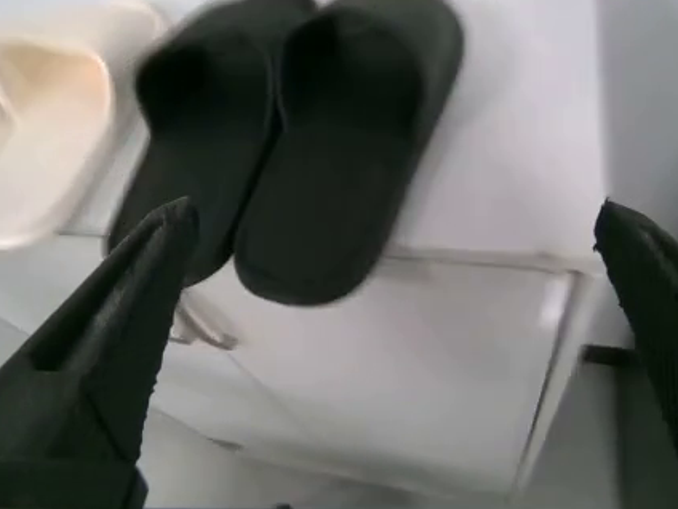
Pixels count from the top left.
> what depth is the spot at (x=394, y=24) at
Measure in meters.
Roughly 0.286 meters from the viewpoint.
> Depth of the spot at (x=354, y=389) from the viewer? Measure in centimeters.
Somewhere near 54.9 centimeters.
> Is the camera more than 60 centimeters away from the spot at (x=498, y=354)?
no
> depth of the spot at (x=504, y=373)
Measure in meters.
Estimated at 0.422 meters.
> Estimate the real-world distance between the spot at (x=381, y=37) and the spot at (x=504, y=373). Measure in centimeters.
Roughly 27.6 centimeters in a straight line.
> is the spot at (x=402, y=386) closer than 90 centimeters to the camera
yes
